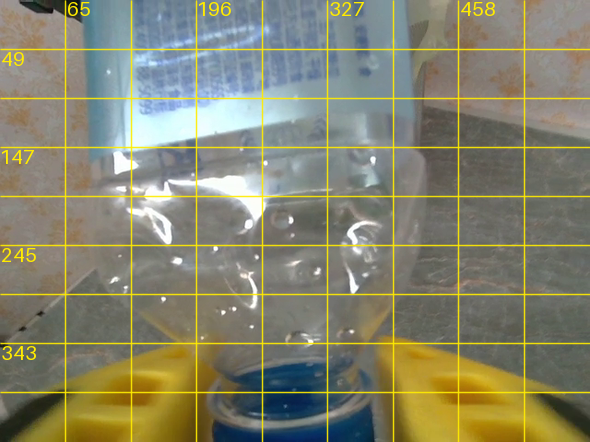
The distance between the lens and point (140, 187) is 64 millimeters.
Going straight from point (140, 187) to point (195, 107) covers 17 millimeters.
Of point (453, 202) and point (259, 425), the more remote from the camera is point (453, 202).
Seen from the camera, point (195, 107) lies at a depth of 62 millimeters.
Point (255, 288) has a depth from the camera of 65 millimeters.
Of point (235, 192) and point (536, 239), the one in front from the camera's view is point (235, 192).
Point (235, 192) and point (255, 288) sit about 18 millimeters from each other.
